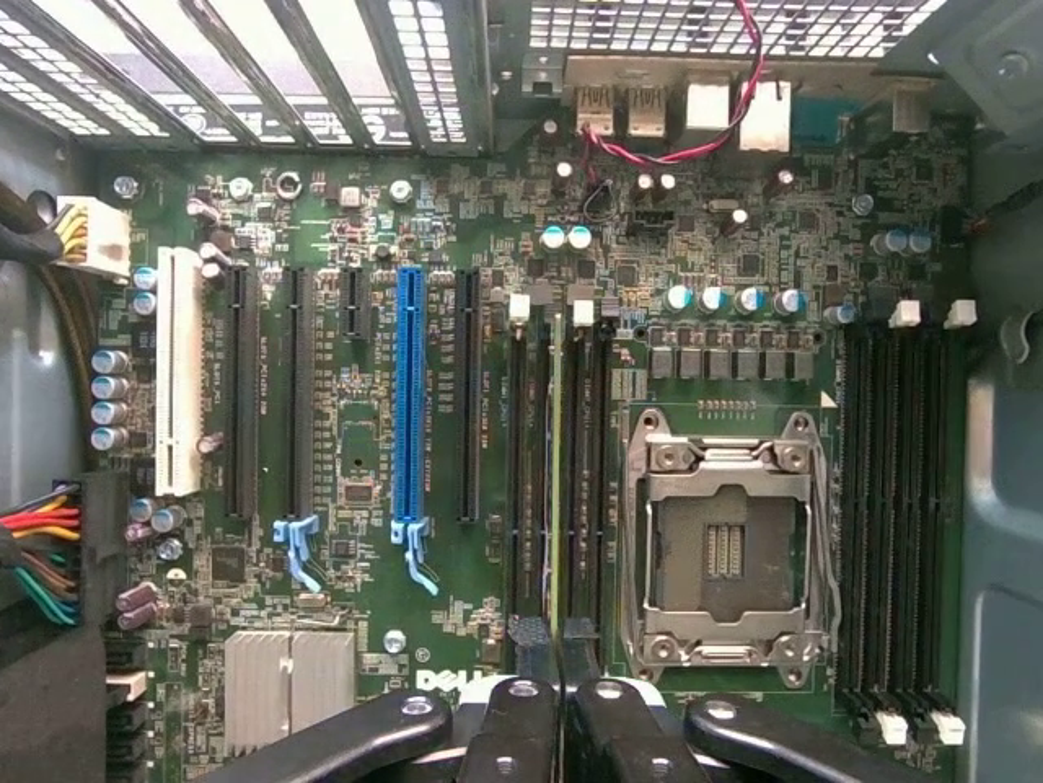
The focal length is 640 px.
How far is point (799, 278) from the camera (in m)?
0.241
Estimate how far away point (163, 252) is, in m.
0.221
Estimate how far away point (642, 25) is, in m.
0.187
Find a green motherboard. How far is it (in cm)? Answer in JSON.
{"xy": [465, 408], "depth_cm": 23.3}
